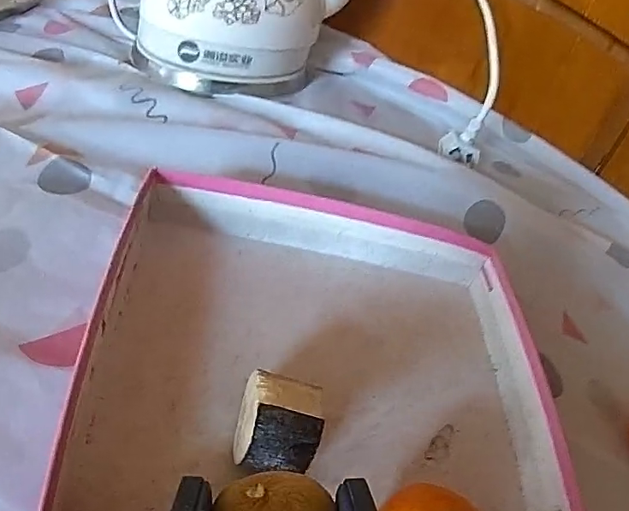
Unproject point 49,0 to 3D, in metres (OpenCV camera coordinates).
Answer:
(-0.276, -0.295, 0.477)

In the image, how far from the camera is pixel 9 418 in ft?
0.52

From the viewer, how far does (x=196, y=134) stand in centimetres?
31.5

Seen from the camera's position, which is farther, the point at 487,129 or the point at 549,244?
the point at 487,129

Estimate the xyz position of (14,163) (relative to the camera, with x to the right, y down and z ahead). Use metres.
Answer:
(-0.167, -0.059, 0.263)

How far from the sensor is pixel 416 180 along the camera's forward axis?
0.33m

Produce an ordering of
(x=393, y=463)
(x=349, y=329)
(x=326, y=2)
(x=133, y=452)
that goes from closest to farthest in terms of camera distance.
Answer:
(x=133, y=452)
(x=393, y=463)
(x=349, y=329)
(x=326, y=2)

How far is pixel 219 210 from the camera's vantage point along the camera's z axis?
0.844 ft

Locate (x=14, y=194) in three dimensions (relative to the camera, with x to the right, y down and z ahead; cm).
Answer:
(-15.7, -3.9, 24.8)

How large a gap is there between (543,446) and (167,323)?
6.61 inches

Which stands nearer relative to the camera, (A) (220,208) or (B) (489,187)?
(A) (220,208)

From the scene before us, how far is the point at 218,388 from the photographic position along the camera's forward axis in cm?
19.5

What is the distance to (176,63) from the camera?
1.249ft

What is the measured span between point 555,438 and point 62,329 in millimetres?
211

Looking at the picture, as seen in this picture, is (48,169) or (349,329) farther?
(48,169)

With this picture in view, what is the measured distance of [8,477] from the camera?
143 mm

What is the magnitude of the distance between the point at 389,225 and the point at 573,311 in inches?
6.21

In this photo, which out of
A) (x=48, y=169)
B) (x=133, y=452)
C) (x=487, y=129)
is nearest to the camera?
(x=133, y=452)

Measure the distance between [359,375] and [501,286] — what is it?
95 mm

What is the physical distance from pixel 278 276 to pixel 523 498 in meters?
0.15

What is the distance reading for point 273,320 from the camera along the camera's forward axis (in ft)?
0.75

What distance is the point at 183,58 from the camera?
0.38m

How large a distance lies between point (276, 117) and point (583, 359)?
0.26 meters
